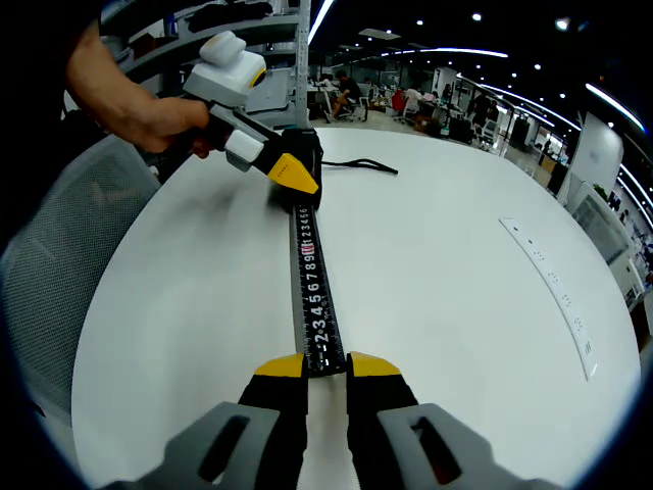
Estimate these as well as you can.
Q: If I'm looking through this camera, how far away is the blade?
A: 149 mm
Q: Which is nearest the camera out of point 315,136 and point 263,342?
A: Point 263,342
